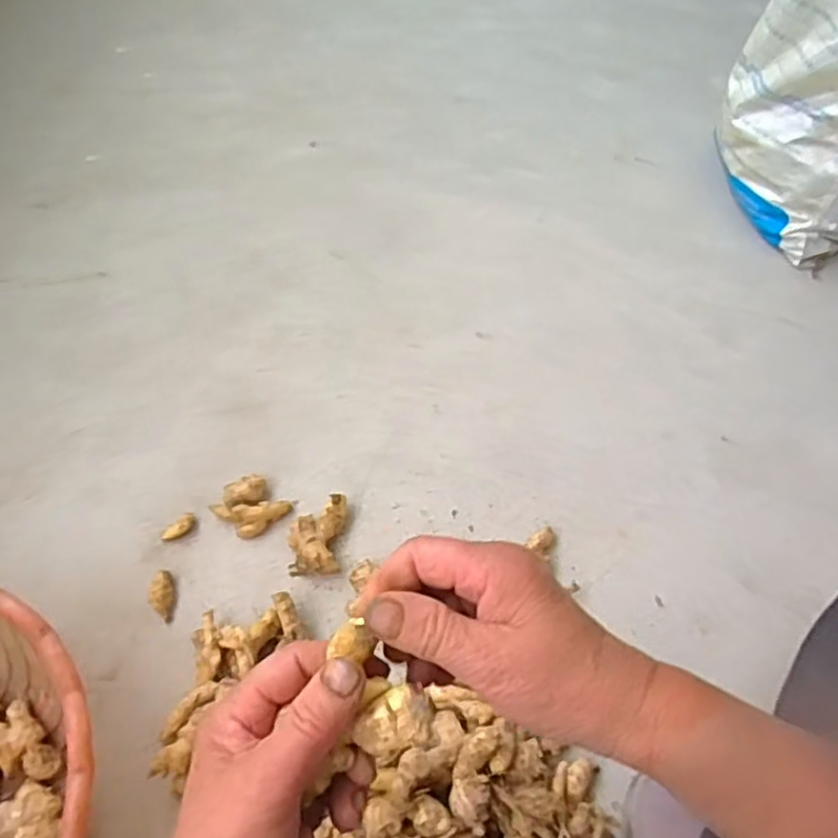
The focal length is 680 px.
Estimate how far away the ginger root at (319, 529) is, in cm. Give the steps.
Opposite edges: (332, 493), (332, 574)
Real size ≈ 8.2 cm
Size in the image = 574 − 493 = 81 px
Depth = focal length × real size / size in the image = 680 × 8.2 / 81 = 68.8 cm
